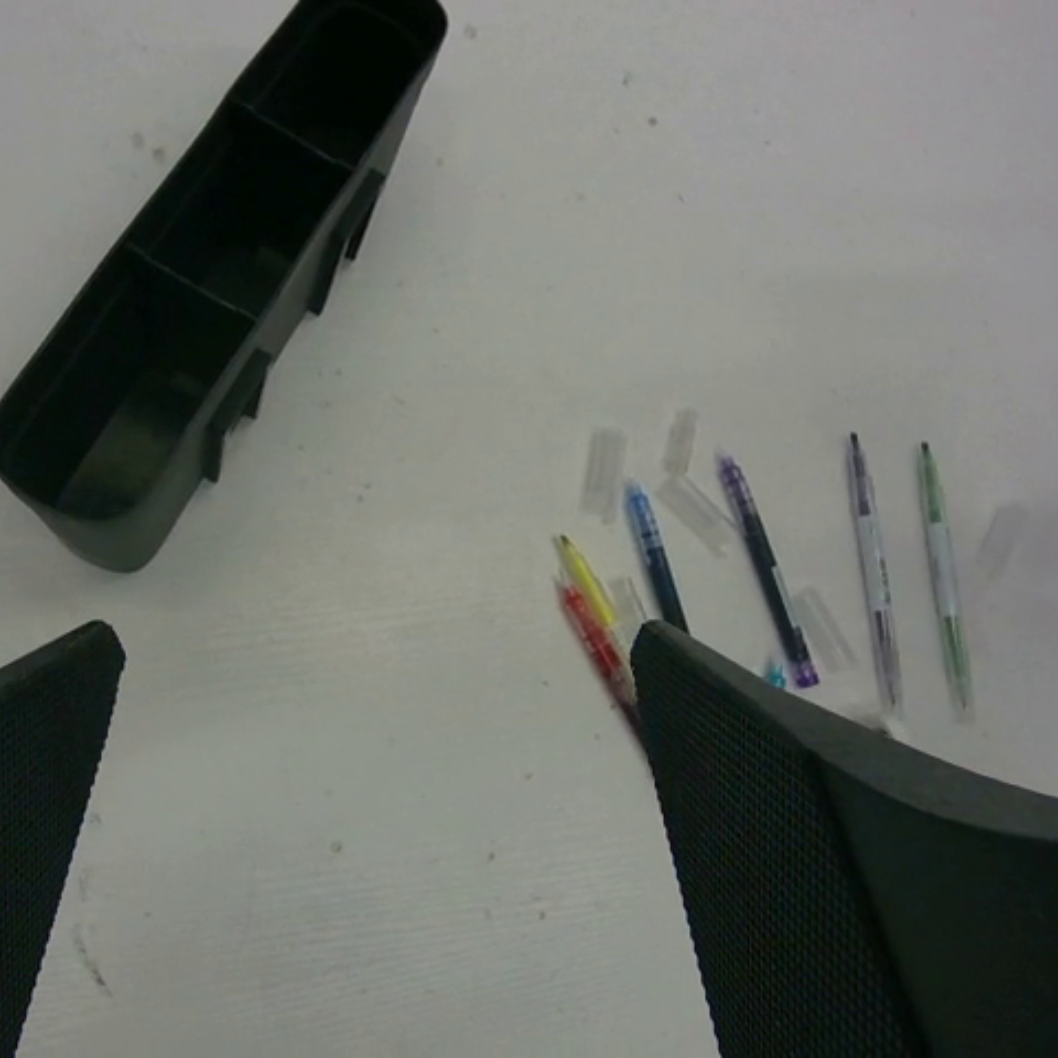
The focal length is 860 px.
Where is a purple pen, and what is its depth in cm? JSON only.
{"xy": [763, 560], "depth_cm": 41.2}
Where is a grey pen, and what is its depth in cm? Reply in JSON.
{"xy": [862, 486], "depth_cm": 43.9}
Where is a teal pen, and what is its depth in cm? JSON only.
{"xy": [935, 512], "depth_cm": 44.7}
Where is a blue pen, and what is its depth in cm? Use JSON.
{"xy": [635, 501], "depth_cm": 40.5}
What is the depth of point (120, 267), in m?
0.27
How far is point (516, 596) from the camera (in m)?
0.38
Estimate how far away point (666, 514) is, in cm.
41.1
